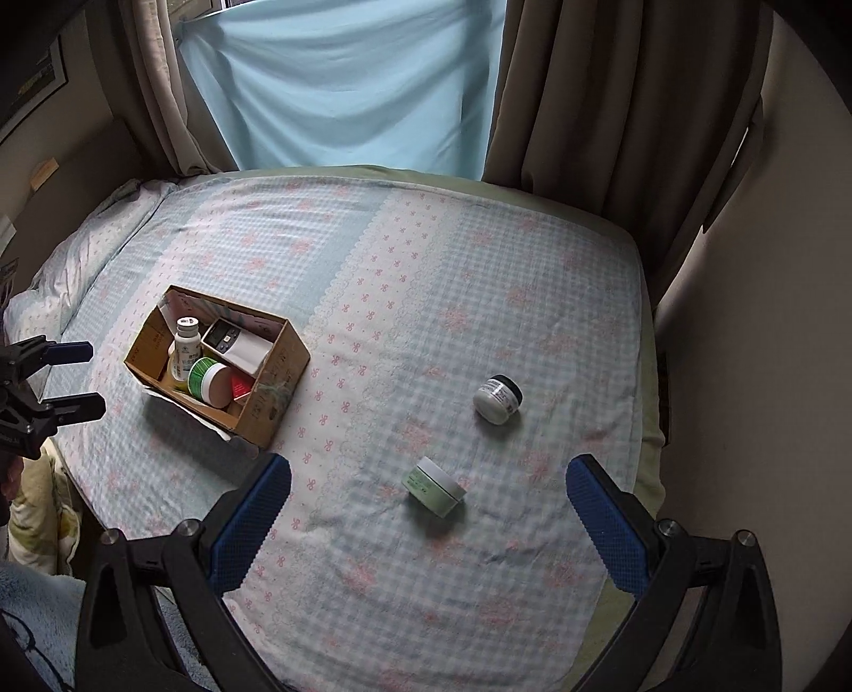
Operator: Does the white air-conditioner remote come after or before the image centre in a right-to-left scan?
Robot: After.
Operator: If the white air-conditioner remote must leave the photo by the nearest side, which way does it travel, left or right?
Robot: Left.
